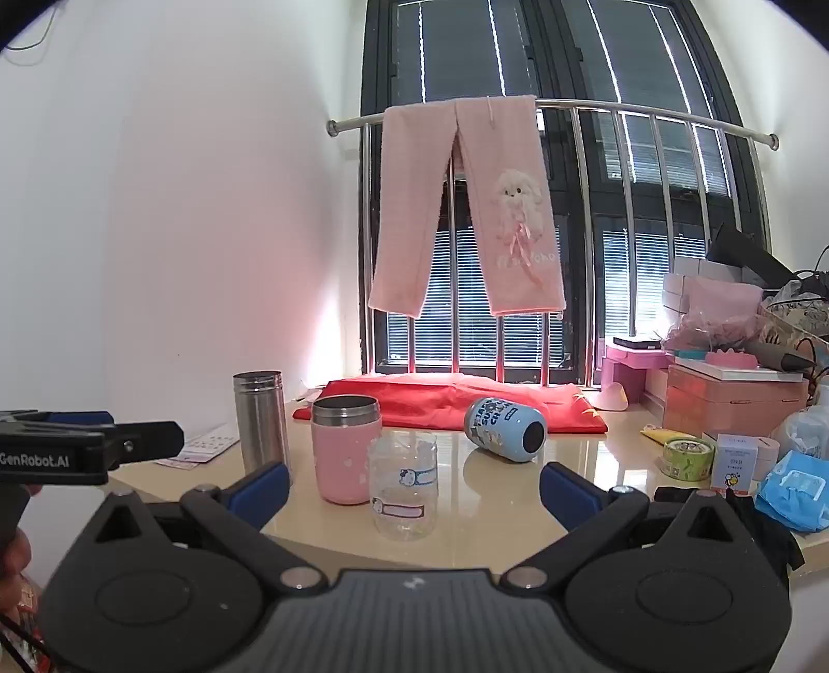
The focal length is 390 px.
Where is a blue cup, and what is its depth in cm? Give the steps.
Location: (508, 428)
Edge pixels: (494, 452), (515, 403)
Size in pixels = sqrt((515 - 494)^2 + (452 - 403)^2) = 53 px
Real size ≈ 7.7 cm
Distance = focal length * real size / size in pixels = 390 * 7.7 / 53 = 56.7 cm
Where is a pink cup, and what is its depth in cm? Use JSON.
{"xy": [346, 424], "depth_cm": 39.8}
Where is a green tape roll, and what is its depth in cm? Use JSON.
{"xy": [686, 458], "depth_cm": 41.1}
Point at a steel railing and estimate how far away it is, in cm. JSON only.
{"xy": [657, 115], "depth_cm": 81.7}
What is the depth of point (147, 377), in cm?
54.0
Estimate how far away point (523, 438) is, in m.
0.51
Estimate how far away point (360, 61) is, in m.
1.12
